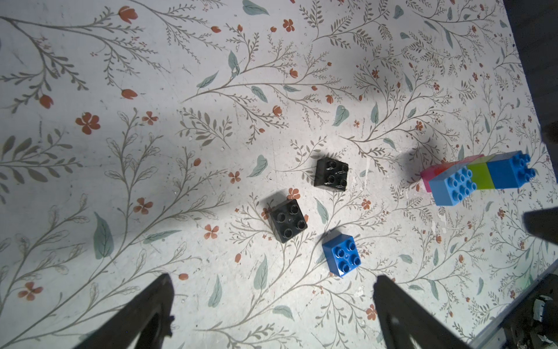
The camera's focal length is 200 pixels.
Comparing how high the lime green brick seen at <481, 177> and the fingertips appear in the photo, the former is higher.
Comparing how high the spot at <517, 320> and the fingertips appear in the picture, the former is lower.
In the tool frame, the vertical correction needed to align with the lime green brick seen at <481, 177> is 21 mm down.
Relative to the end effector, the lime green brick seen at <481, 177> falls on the right.
